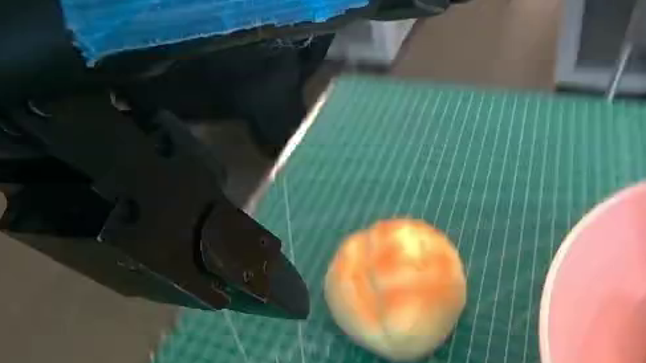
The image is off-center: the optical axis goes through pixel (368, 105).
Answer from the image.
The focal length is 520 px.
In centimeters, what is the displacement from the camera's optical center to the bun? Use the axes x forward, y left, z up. (27.0, -1.4, -9.4)
